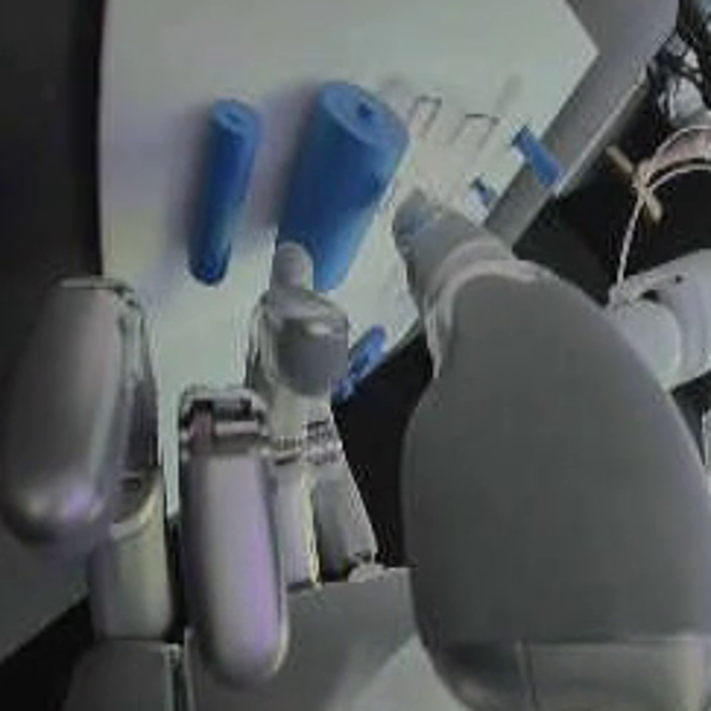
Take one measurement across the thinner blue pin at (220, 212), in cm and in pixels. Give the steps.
Real size ≈ 4.7 cm
Endpoints: (210, 282), (238, 102)
Size in the image = √((238 - 210)² + (282 - 102)²) = 182 px
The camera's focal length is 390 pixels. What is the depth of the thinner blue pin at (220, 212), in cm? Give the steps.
Distance = focal length × real size / size in the image = 390 × 4.7 / 182 = 10.1 cm
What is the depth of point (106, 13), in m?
0.058
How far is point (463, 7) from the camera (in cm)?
13.8
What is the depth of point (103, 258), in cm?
10.0
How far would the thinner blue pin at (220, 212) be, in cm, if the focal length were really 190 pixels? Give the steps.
Distance = focal length × real size / size in the image = 190 × 4.7 / 182 = 4.9 cm
